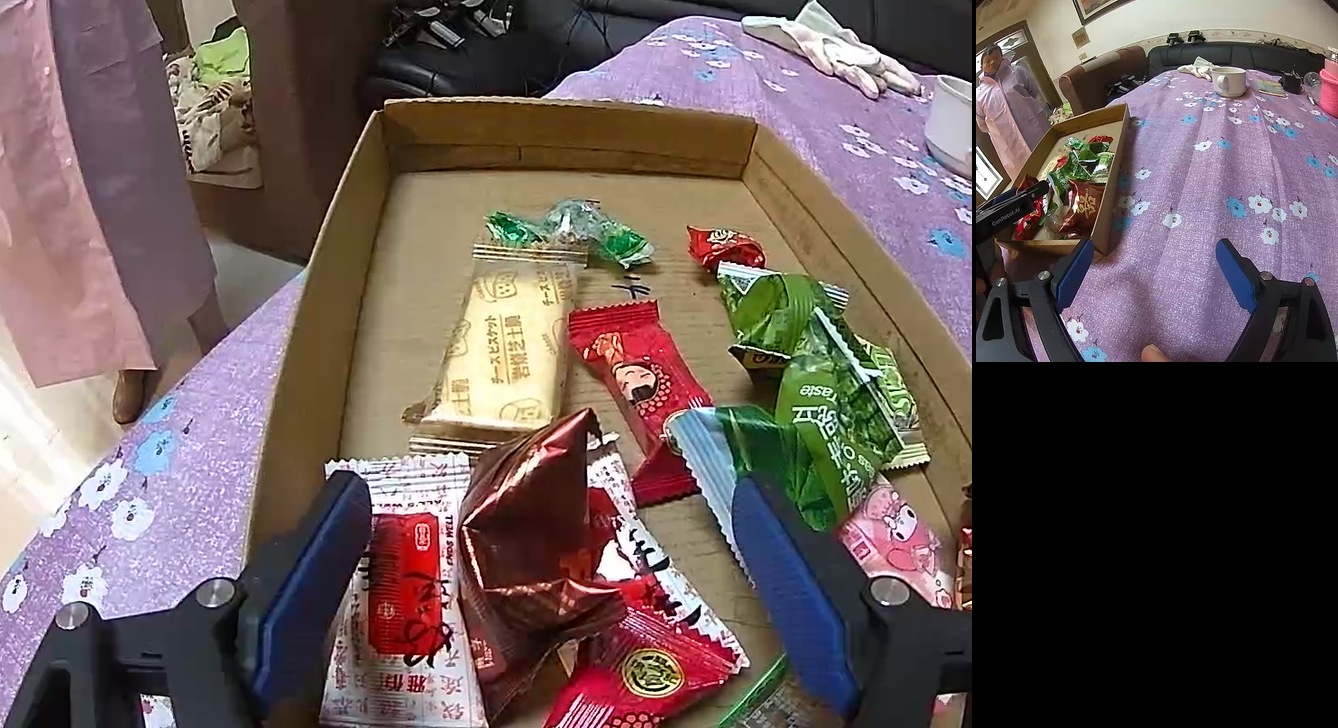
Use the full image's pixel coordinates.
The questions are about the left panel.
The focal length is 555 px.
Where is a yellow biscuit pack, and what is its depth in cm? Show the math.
Location: (507, 343)
Endpoints: (451, 338), (568, 352)
Apparent size = √((568 - 451)² + (352 - 338)²) = 118 px
Real size ≈ 3.9 cm
Depth = focal length × real size / apparent size = 555 × 3.9 / 118 = 18.3 cm
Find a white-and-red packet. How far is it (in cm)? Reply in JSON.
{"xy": [405, 604], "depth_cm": 11.1}
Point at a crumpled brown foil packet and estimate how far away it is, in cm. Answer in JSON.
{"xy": [539, 551], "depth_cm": 10.4}
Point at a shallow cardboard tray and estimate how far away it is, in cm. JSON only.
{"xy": [558, 137], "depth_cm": 27.3}
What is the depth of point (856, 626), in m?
0.06
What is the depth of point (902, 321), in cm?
18.0
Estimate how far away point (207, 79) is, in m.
1.58
